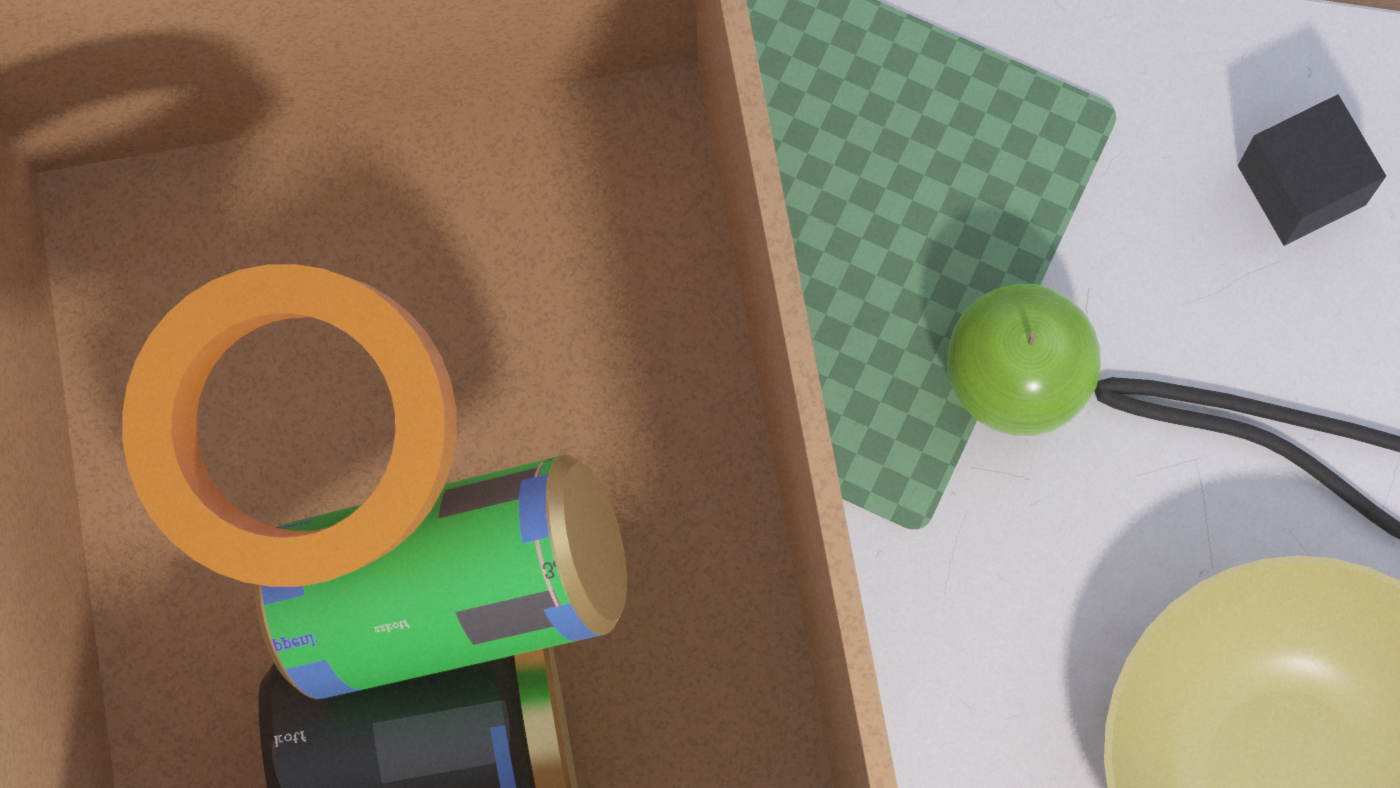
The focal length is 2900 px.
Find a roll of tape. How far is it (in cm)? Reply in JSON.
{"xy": [173, 425], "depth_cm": 98.6}
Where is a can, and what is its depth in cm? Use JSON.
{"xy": [458, 584], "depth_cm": 102.0}
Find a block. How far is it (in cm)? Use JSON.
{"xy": [1311, 169], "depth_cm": 117.9}
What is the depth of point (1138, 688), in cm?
113.6
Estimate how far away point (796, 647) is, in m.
1.169
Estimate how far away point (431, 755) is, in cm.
107.2
